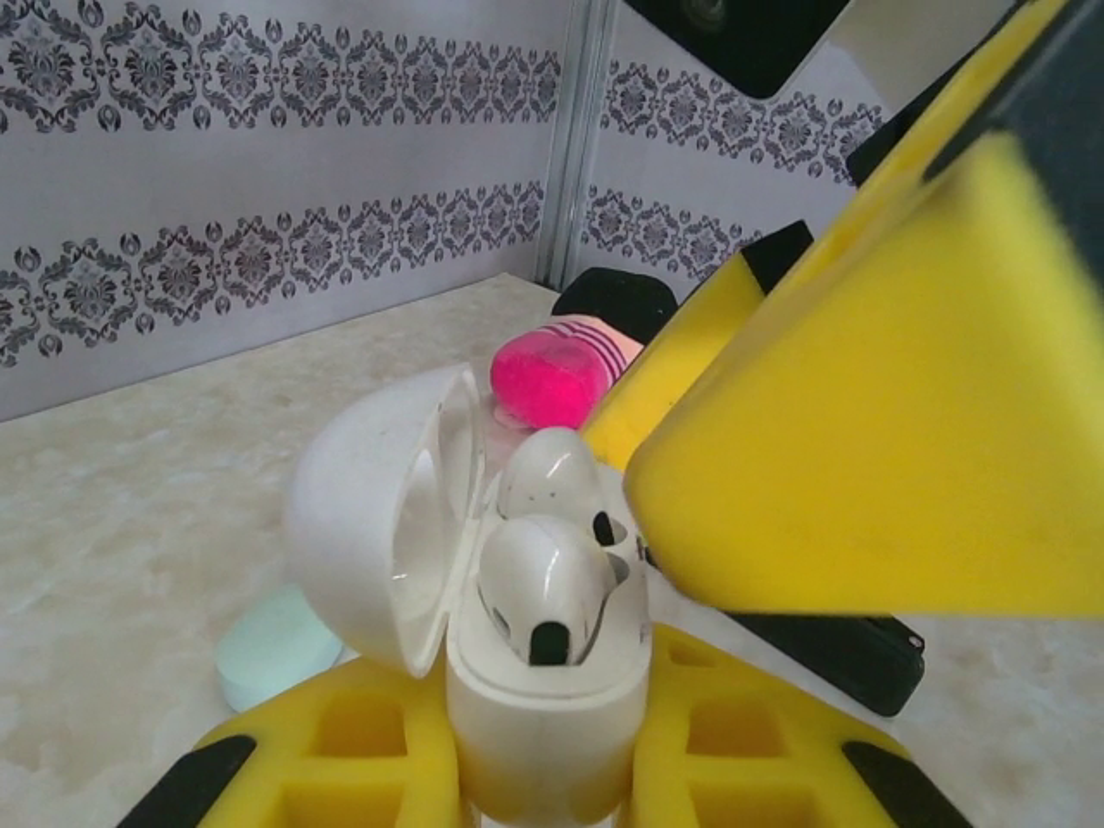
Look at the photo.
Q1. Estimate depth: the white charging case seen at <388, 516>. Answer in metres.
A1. 0.059

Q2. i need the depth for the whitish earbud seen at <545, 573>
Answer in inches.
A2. 2.6

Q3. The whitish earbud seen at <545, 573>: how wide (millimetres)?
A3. 13

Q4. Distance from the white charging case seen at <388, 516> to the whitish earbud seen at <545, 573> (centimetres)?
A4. 1.6

